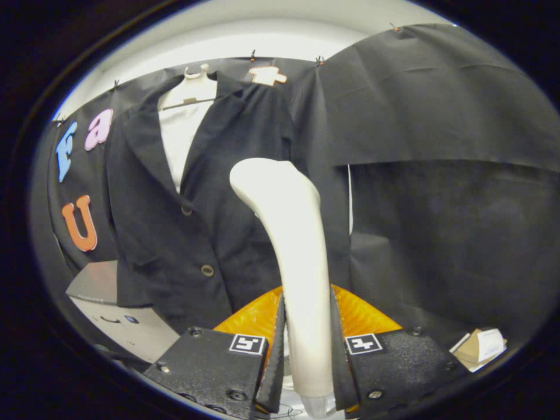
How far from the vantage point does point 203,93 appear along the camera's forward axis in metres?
0.291

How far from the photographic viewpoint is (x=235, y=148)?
31.1 centimetres

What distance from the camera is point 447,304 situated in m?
0.445

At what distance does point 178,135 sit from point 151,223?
0.181 meters

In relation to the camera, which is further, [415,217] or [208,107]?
[415,217]

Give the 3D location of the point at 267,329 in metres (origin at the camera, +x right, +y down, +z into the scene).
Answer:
(-0.010, 0.072, 0.080)

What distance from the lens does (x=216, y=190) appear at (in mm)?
307

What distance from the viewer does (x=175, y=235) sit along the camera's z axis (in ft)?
0.933

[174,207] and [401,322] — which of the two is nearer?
[174,207]

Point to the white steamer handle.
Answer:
[293, 233]

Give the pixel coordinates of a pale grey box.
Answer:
(124, 326)

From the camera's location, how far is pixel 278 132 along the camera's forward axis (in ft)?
1.111

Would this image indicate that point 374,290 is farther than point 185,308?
Yes

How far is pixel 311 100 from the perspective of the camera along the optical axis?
33.37 inches

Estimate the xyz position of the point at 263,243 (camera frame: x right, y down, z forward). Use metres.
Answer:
(-0.030, 0.068, 0.329)

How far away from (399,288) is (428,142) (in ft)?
2.551

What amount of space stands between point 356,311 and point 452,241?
617 millimetres

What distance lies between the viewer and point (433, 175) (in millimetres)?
442

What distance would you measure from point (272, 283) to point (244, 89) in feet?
1.490
